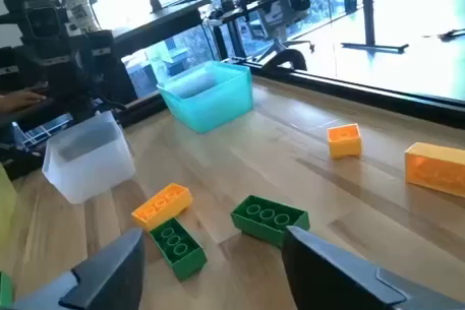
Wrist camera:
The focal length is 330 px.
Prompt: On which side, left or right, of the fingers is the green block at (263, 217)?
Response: Hmm, right.

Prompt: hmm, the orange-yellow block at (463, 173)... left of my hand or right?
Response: That's right.

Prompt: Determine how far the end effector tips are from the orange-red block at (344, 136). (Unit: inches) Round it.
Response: Roughly 12 in.

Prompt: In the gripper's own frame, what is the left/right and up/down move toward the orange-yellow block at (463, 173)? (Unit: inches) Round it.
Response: Move 8 in to the right and 1 in down.

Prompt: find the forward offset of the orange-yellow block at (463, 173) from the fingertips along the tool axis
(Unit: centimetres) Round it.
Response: Approx. 15 cm.

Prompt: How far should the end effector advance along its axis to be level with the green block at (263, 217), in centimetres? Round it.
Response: Roughly 18 cm.

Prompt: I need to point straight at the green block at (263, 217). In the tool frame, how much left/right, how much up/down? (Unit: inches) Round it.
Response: In the gripper's frame, pointing the fingers straight at the green block at (263, 217) calls for a shift of 2 in to the right and 3 in down.

